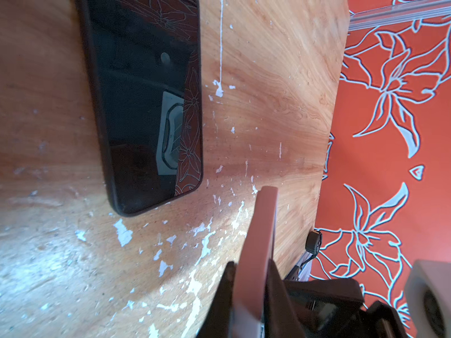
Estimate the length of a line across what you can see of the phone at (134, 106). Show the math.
Real span ≈ 7.3 cm
Edge pixels: (94, 108), (201, 104)
Span in the image = √((201 - 94)² + (108 - 104)²) = 107 px
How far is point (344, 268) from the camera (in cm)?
68.7
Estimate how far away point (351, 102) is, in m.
0.67
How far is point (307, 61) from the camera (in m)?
0.37
